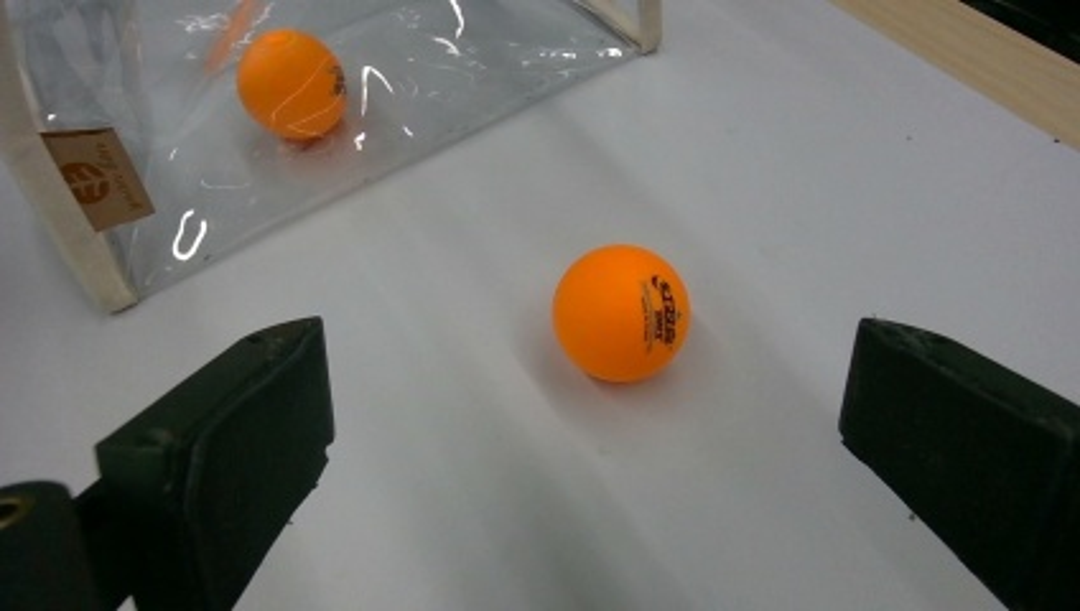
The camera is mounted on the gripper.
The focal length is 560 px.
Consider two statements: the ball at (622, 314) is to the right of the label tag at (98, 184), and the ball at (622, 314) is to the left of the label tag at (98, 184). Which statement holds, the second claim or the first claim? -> The first claim
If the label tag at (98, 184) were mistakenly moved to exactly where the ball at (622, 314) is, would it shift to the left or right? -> Right
